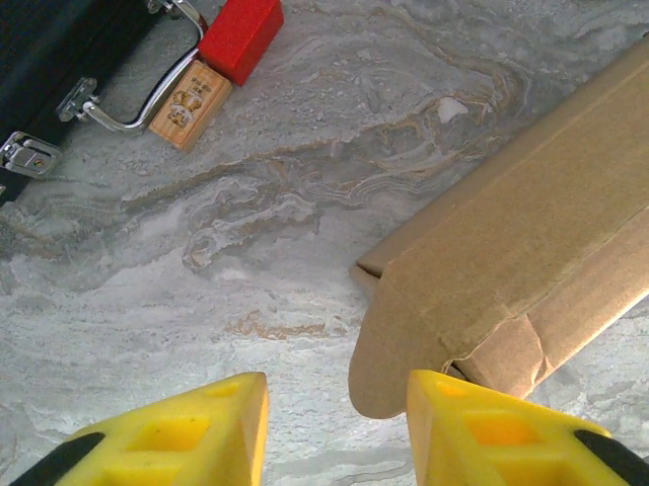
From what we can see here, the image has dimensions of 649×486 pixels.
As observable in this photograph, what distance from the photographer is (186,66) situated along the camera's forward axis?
0.28 m

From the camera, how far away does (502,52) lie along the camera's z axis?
0.967ft

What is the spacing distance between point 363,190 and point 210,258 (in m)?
0.12

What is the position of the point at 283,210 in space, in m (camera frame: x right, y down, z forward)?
(-0.034, -0.025, 0.292)

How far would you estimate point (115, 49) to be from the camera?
0.869 feet

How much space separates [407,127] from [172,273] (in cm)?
20.3

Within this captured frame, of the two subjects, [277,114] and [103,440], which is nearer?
[103,440]

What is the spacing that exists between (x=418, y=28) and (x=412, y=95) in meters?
0.05

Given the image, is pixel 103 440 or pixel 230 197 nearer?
pixel 103 440

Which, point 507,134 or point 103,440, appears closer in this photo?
point 103,440

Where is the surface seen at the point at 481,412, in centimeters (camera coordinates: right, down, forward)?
(2.7, 3.0, 6.9)

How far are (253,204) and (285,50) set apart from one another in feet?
0.39

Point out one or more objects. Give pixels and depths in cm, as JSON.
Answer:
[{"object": "small wooden tag", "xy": [191, 100], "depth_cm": 27.9}, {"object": "red block", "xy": [240, 35], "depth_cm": 26.5}]

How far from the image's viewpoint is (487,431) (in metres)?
0.07

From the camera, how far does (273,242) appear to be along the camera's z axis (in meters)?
0.29

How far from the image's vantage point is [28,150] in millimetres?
255

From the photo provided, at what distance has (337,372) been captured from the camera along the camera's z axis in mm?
289

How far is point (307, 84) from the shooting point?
294mm
